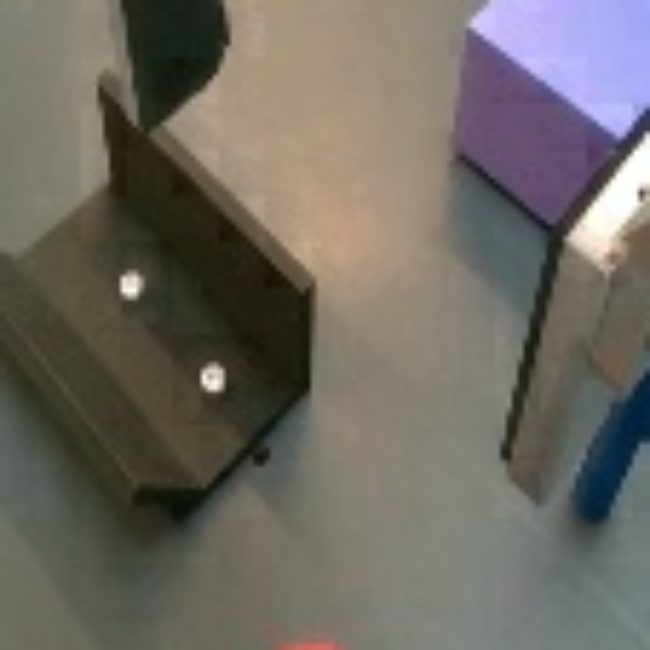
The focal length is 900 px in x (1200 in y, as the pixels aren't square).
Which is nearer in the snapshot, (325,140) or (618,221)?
(618,221)

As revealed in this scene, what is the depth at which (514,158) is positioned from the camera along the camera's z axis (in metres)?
0.396

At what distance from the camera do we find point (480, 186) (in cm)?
41.6

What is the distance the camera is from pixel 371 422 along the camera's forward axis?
13.86 inches

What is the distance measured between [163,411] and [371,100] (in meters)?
0.167

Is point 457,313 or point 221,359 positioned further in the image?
point 457,313

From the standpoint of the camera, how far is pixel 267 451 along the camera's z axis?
34.5 cm

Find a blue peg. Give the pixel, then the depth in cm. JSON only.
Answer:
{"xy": [624, 428], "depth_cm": 30.2}

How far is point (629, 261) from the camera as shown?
0.375 feet

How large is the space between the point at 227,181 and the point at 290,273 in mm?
100

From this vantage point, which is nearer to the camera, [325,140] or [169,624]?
[169,624]

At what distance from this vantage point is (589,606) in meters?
0.318

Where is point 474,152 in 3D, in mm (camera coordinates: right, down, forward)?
(67, -58, 414)

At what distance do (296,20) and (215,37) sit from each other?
0.309m

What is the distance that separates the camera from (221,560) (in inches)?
12.66

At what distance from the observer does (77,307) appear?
14.43 inches

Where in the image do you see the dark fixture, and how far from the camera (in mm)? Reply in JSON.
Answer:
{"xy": [152, 325], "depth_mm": 363}

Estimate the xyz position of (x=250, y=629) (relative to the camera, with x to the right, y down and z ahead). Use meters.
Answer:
(-0.026, 0.080, 0.309)
